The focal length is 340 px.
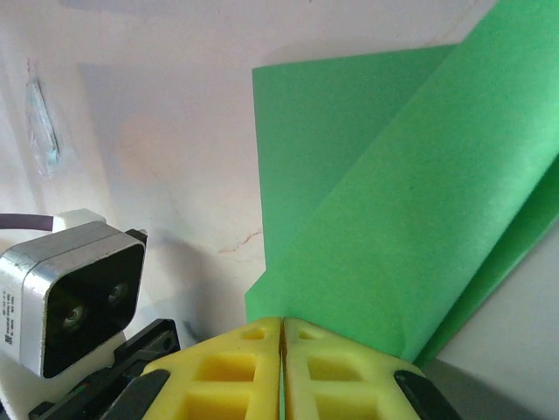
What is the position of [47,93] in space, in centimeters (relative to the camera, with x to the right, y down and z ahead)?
(-23.4, -11.9, 34.5)

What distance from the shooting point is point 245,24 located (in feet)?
0.319

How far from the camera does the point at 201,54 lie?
11.8cm

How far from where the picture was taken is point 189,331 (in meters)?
0.196

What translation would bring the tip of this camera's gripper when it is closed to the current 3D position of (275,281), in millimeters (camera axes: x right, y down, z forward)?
(-2, -14, 0)

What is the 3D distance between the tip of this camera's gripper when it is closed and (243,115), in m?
0.067

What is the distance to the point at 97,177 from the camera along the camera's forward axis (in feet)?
0.897

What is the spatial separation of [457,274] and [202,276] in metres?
0.124

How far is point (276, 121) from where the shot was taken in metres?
0.097

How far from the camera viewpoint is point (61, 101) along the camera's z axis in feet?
1.002

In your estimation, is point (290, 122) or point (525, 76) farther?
point (290, 122)

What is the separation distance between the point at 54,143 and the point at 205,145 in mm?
322

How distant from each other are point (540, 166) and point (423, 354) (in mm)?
46

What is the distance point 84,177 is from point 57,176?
155mm

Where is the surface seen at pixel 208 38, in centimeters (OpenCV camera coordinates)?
(-2.3, -5.7, 11.3)

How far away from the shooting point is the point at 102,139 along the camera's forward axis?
0.237 meters

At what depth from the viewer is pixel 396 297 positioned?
7.0cm

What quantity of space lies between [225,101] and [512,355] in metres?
0.102

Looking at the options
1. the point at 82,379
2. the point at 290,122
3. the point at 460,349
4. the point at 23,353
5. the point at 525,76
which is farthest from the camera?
the point at 82,379

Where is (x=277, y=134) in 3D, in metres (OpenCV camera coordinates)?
(0.000, -0.022, 0.098)

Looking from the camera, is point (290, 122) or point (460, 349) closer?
point (460, 349)

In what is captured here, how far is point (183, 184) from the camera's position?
0.504 ft

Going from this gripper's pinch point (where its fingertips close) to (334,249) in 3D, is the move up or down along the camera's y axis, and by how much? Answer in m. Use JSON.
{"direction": "up", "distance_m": 0.024}

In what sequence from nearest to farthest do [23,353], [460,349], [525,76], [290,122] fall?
[525,76] < [460,349] < [290,122] < [23,353]

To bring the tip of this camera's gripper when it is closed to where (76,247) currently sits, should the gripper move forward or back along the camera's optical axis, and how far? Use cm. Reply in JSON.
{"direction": "forward", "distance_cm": 2.5}
